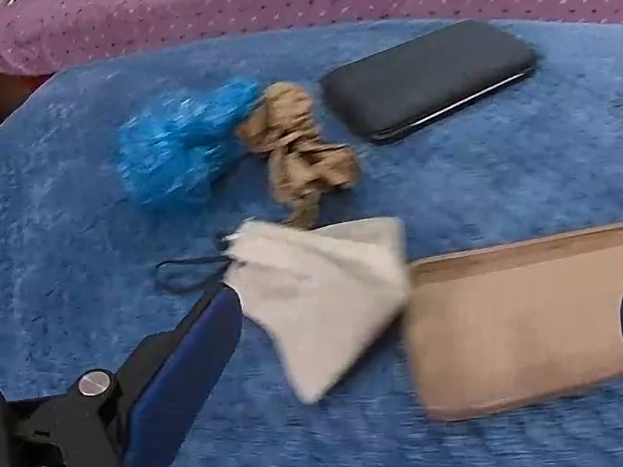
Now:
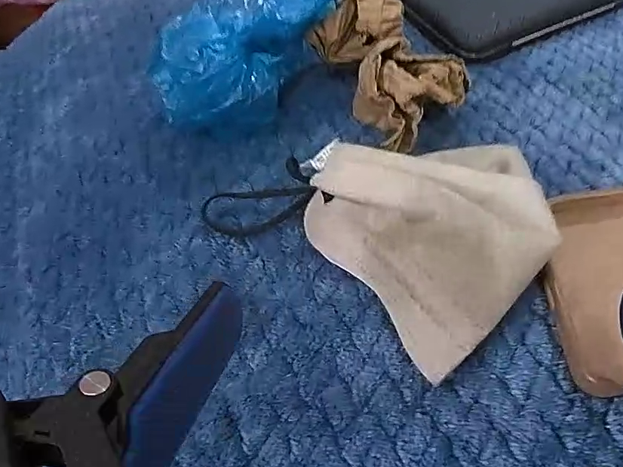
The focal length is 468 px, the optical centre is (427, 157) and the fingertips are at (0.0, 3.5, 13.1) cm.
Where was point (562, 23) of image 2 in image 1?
[466, 99]
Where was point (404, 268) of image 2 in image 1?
[292, 318]
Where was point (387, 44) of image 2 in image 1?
[293, 136]
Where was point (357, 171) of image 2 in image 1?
[263, 243]
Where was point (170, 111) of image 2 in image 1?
[130, 194]
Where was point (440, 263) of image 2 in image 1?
[317, 313]
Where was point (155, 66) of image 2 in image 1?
[116, 158]
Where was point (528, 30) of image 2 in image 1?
[432, 109]
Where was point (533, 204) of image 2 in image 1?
[391, 267]
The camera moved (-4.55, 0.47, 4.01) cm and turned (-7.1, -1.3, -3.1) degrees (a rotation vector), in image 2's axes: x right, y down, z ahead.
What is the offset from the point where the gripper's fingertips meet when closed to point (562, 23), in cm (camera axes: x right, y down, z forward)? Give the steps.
Match in image 1: (466, 99)
Lens distortion: too large to triangulate
Depth by eye ≈ 26.5 cm
Right of the camera ≈ 8.1 cm
Down from the camera ≈ -8.0 cm
Offset = (right, down, depth) - fingertips = (8.1, -8.0, 26.5) - (0.0, 3.5, 13.1) = (8.1, -11.5, 13.4) cm
If I closed now, would that point be between the fingertips? no
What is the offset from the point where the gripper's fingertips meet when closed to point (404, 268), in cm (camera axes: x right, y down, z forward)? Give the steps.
Match in image 1: (292, 318)
Lens distortion: too large to triangulate
Depth by eye ≈ 14.0 cm
Right of the camera = (x - centre x) × depth / focal length = (404 - 427) × 14.0 / 468 = -0.7 cm
Down from the camera = (y - centre y) × depth / focal length = (268 - 157) × 14.0 / 468 = 3.3 cm
Offset = (right, down, depth) - fingertips = (-0.7, 3.3, 14.0) - (0.0, 3.5, 13.1) = (-0.7, -0.2, 0.9) cm
If I closed now, would that point be between the fingertips? maybe
